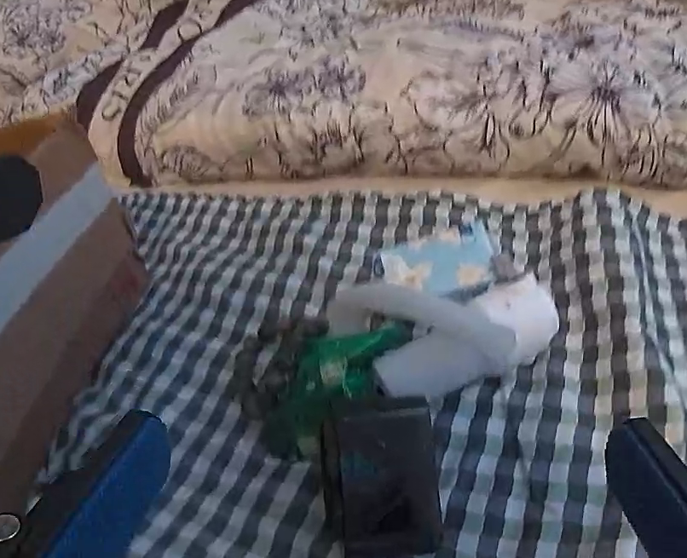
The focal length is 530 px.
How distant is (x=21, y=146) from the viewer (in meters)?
0.339

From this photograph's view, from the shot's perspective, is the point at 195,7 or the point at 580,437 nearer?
the point at 580,437

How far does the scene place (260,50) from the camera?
0.534m

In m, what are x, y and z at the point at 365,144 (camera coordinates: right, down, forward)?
(0.017, -0.108, 0.412)

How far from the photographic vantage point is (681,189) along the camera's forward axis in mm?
332

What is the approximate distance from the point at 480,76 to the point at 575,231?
0.154 m

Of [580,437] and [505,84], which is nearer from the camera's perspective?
[580,437]

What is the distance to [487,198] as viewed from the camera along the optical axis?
15.17 inches

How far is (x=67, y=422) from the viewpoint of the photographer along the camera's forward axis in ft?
0.980

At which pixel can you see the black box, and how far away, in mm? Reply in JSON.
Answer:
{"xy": [383, 478], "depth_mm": 201}

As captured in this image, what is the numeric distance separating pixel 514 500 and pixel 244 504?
0.437ft

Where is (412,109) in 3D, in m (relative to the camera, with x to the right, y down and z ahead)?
(0.052, -0.131, 0.391)

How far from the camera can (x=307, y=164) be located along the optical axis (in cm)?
44.7

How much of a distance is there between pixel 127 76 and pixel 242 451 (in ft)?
1.611

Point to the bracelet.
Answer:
[276, 359]

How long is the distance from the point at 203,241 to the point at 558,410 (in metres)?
0.310

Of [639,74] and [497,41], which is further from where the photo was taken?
[497,41]

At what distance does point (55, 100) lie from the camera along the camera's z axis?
1.854 feet

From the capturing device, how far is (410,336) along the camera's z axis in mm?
277
